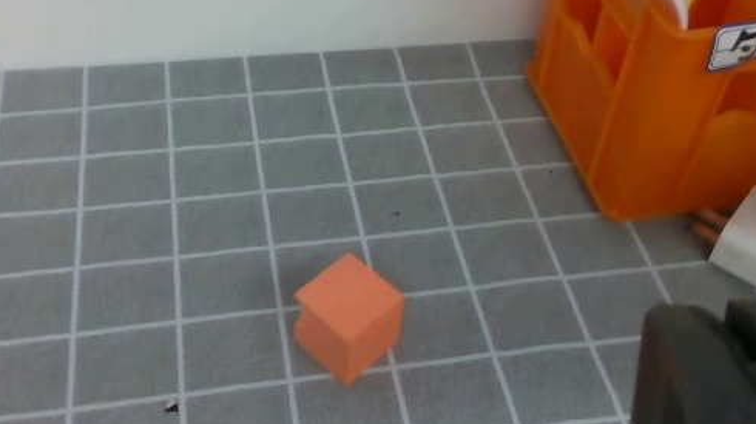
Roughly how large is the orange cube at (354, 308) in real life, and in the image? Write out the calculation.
Physical span ≈ 5.0 cm
Opposite edges: (313, 355), (381, 278)
Span in pixels = √((381 − 313)² + (355 − 278)²) = 103 px
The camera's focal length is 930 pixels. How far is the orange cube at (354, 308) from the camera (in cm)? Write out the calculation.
Depth = focal length × physical span ÷ span in pixels = 930 × 5.0 ÷ 103 = 45.1 cm
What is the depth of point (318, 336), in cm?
43.5
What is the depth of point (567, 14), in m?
0.544
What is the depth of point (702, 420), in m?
0.084
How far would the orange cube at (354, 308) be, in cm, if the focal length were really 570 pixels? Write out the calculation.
Depth = focal length × physical span ÷ span in pixels = 570 × 5.0 ÷ 103 = 27.7 cm
